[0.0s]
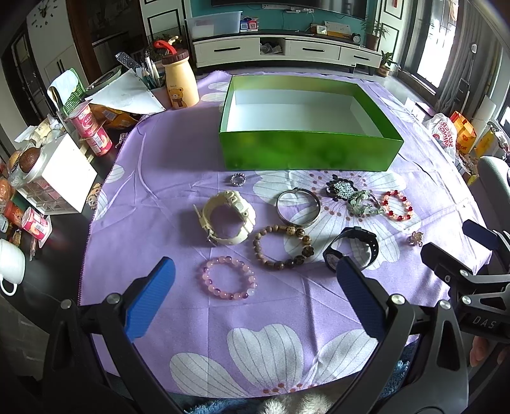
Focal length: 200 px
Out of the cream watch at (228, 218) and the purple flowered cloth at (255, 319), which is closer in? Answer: the purple flowered cloth
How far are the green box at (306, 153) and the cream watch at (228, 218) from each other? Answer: 137 millimeters
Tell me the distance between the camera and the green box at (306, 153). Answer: 257 millimeters
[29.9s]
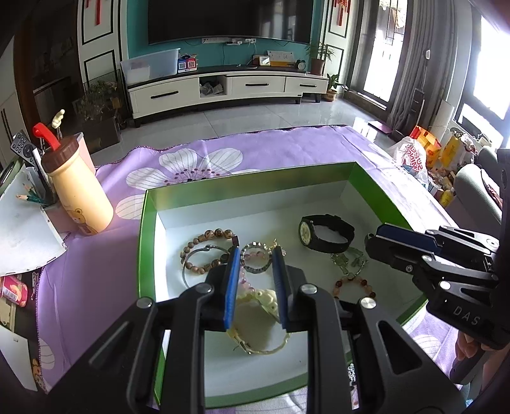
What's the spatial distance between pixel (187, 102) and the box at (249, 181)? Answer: 1587 millimeters
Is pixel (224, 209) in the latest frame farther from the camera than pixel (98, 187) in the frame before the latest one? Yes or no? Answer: no
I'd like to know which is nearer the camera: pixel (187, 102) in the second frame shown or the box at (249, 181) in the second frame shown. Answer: the box at (249, 181) in the second frame shown
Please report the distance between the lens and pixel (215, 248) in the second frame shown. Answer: 223 millimeters
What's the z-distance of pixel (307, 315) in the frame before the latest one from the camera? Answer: 180 millimeters
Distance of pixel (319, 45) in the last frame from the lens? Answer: 1668 millimeters
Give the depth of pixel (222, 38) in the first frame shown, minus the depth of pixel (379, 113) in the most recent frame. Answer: -716 millimeters
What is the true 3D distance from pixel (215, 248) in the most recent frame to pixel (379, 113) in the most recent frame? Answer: 2693 millimeters
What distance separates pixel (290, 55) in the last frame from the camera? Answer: 1684 millimeters
